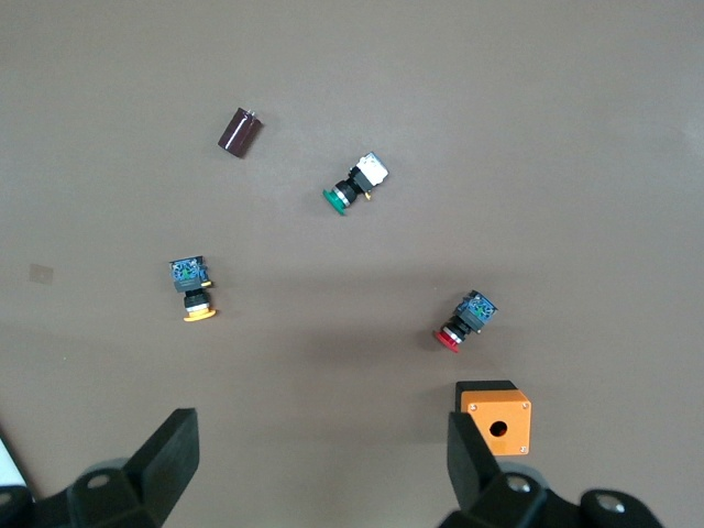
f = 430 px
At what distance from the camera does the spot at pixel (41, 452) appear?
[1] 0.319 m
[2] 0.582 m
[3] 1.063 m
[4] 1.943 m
2
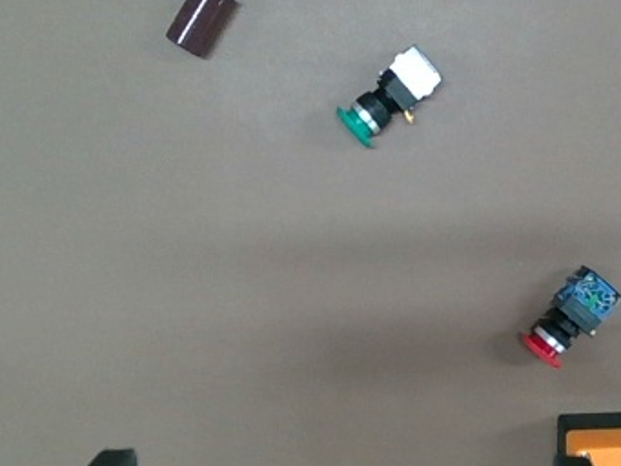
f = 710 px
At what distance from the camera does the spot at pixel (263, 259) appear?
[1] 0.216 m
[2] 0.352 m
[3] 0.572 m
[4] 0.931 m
3
